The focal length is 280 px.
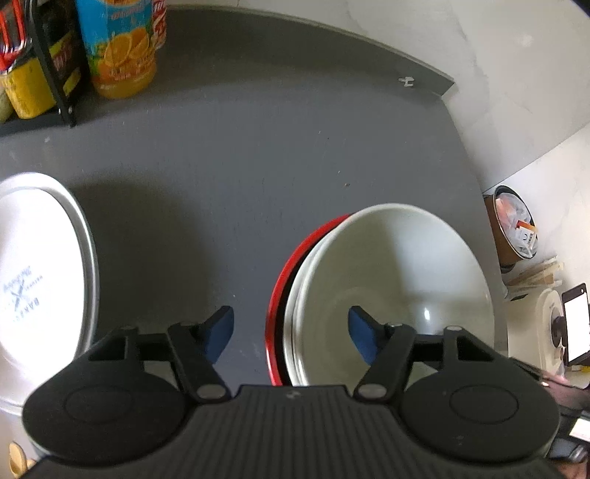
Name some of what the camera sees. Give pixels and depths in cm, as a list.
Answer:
- stacked bowls [391,280]: 17.6 cm

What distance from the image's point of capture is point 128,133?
0.237 m

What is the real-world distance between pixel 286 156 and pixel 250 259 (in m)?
0.118

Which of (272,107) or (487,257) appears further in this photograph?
(487,257)

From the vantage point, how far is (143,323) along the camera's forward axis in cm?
19.3

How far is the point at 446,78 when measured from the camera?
0.396m

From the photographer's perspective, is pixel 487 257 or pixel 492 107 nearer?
pixel 487 257

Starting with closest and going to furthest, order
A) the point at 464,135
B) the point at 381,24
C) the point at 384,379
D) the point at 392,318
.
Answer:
the point at 384,379
the point at 392,318
the point at 381,24
the point at 464,135

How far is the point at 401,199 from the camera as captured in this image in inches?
12.07

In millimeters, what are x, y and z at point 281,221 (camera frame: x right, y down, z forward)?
(-10, -21, 255)

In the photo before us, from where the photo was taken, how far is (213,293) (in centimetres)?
21.8

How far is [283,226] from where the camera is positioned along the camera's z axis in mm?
254

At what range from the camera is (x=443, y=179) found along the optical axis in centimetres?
34.7

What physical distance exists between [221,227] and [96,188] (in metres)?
0.135

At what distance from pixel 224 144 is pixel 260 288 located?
0.150 m

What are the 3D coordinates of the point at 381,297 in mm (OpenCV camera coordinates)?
(62, 37, 179)

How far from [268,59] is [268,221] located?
0.827 feet

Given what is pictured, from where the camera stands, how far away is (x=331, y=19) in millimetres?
316
